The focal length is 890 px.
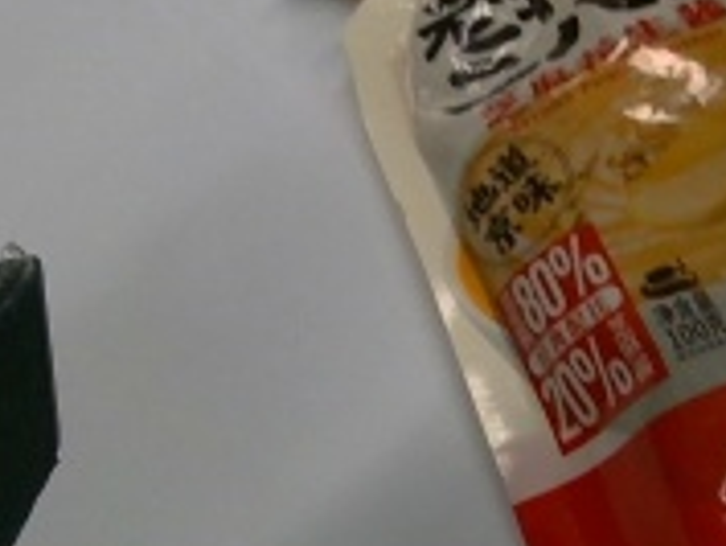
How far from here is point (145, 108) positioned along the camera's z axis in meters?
0.201

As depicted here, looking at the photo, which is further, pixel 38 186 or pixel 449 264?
pixel 38 186

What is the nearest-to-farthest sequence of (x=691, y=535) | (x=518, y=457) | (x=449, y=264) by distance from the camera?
1. (x=691, y=535)
2. (x=518, y=457)
3. (x=449, y=264)

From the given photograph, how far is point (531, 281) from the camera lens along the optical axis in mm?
147

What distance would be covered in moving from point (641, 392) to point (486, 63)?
8.0 centimetres

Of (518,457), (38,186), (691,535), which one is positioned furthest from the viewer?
(38,186)

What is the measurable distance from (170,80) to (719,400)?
5.45 inches

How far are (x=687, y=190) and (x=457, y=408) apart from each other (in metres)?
0.052

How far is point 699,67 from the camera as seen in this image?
6.00 inches

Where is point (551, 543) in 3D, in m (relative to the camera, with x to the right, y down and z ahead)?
(0.028, 0.040, 0.135)

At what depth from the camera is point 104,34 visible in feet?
0.704

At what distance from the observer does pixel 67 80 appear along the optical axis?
209mm

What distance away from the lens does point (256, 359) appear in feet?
0.541

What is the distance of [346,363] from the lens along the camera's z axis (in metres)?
0.161

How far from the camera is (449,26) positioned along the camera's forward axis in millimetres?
187

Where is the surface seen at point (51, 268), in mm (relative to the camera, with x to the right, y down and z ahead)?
(-65, -1, 183)

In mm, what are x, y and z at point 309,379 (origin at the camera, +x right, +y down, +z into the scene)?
(-10, 19, 161)

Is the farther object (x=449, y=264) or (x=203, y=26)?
(x=203, y=26)

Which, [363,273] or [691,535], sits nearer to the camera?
[691,535]

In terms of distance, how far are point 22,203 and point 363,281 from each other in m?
0.080

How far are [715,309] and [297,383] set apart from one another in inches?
2.83

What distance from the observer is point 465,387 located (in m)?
0.156

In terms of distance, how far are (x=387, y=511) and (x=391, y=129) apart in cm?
7.8
